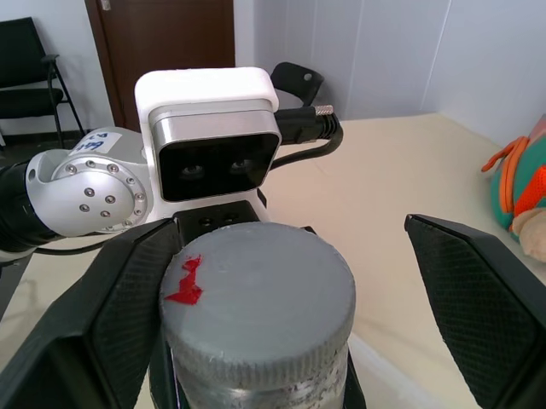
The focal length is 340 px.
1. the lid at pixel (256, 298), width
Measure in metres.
0.044 metres
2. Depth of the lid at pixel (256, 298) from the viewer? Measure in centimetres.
About 7.6 centimetres.
